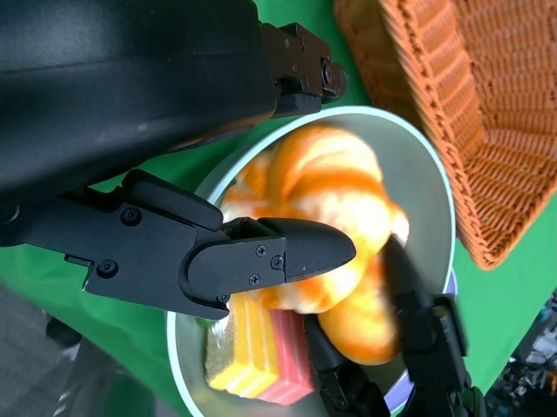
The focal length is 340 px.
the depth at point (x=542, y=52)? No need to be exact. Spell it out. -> three hundred four millimetres
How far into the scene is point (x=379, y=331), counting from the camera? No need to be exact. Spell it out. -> one hundred ninety-six millimetres
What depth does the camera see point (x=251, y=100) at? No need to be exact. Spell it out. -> seventy-eight millimetres
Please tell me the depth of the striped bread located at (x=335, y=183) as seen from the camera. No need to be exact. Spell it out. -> one hundred eighty-three millimetres
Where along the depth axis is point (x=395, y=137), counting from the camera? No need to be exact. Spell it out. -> two hundred nine millimetres
